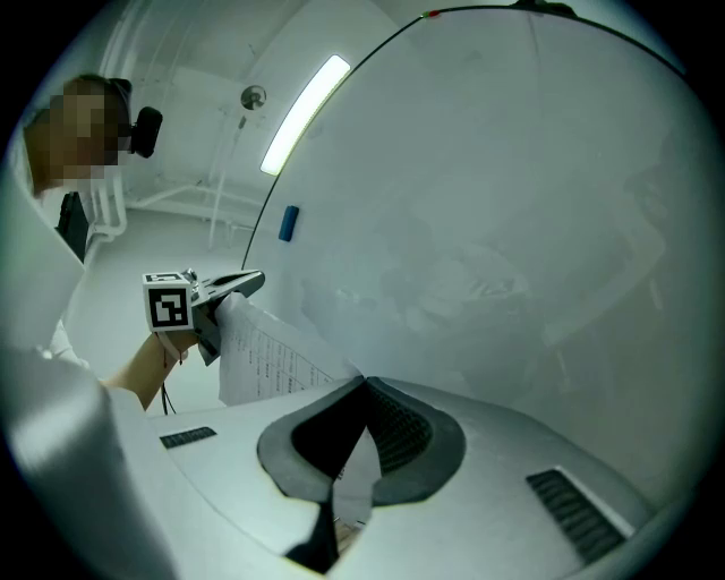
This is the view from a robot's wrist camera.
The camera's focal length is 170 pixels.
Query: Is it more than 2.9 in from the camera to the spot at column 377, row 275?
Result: Yes
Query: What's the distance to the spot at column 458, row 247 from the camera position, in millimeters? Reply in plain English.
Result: Seen from the camera, the spot at column 458, row 247 lies at a depth of 109 mm.
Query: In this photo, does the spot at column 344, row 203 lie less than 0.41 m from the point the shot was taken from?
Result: Yes
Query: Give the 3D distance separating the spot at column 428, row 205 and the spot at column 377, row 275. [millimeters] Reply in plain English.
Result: Measured in 3D, the distance from the spot at column 428, row 205 to the spot at column 377, row 275 is 75 mm.
